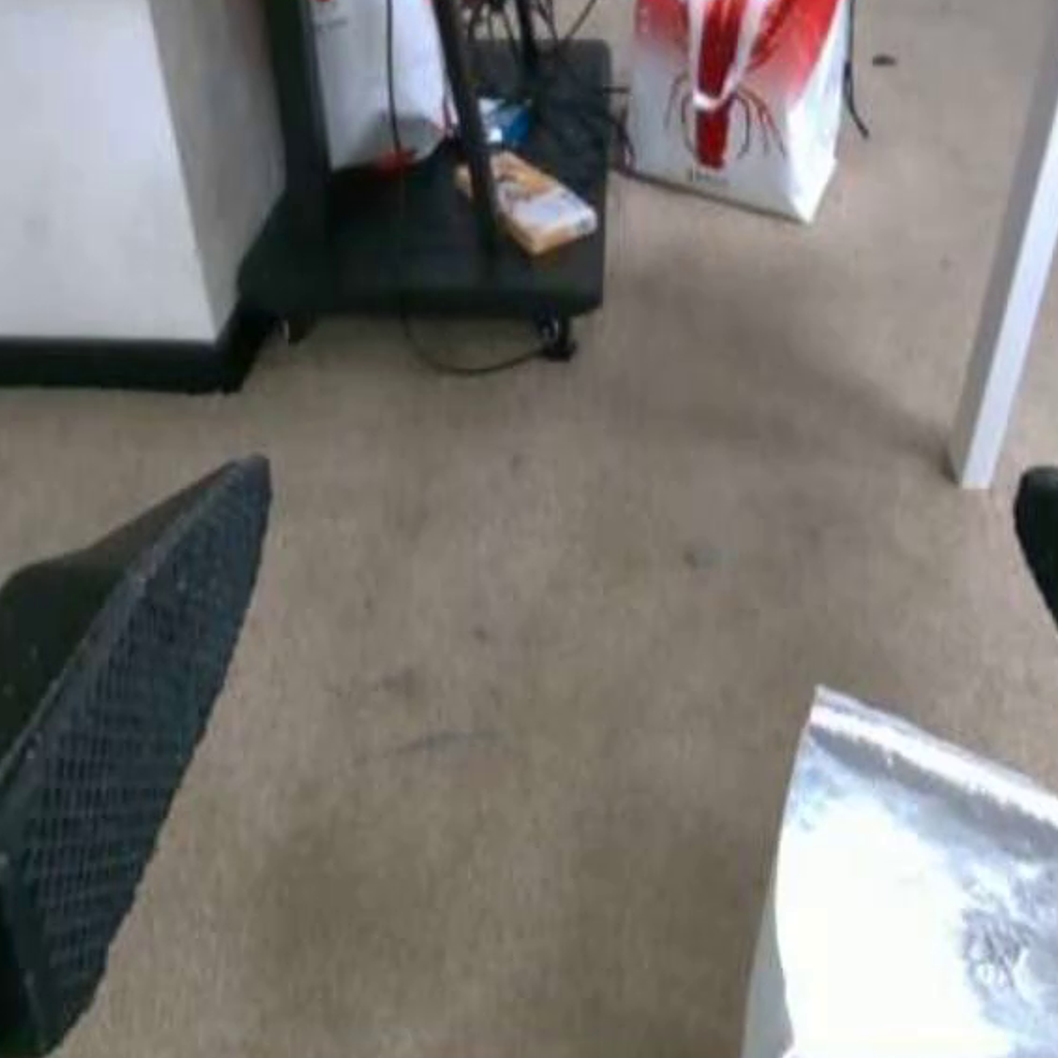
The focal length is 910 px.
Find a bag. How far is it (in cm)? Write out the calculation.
Position in the image: (742, 38)
Edges: (635, 36), (845, 57)
Size in pixels = sqrt((845 - 635)^2 + (57 - 36)^2) = 211 px
True size: about 28.4 cm
Depth = focal length * true size / size in pixels = 910 * 28.4 / 211 = 122.5 cm
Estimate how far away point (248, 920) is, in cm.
60.0
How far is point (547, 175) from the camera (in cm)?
115.4
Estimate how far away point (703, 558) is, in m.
0.830
